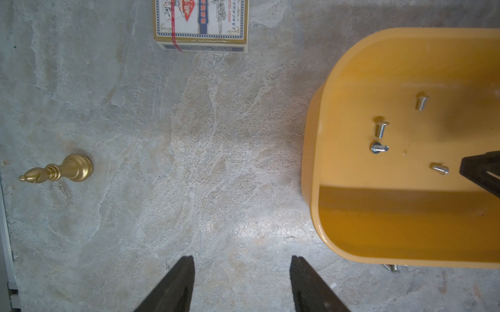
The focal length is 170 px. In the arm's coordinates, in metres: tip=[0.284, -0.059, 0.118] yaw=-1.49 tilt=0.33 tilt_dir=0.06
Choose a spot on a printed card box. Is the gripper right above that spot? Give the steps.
Printed card box: at (201, 24)
Where the gripper would land: (243, 196)
Error right in the image ≈ -0.036 m
Error up in the image ≈ 0.159 m
Image right, in the arm's axes = (cos(yaw), sin(yaw)) = (cos(-1.49), sin(-1.49)) = (0.081, -0.997)
Image up, in the arm's axes = (-sin(yaw), cos(yaw)) = (0.997, 0.081)
Move = error right · image right + error up · image up = -0.036 · (0.081, -0.997) + 0.159 · (0.997, 0.081) = (0.156, 0.049) m
Goal = tip + move = (0.284, -0.059) + (0.156, 0.049) = (0.440, -0.010) m
Distance to move = √(0.156² + 0.049²) = 0.164 m
Lined up (within 0.02 m)? 0.164 ≥ 0.02, so no
